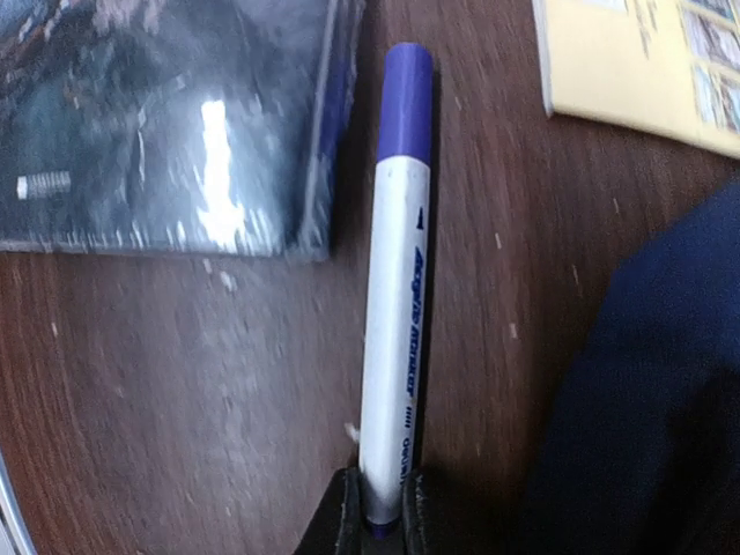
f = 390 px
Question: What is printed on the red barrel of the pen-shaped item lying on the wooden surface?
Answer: The barrel is white rather than red, and it bears dark blue lettering that appears to include the word "marker".

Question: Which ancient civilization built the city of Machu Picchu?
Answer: Machu Picchu was built by the Inca civilization in the fifteenth century.

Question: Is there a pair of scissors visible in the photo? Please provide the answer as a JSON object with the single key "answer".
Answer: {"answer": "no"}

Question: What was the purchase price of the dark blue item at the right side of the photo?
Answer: The photo cannot show that.

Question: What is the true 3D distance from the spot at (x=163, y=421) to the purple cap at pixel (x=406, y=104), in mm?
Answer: 107 millimetres.

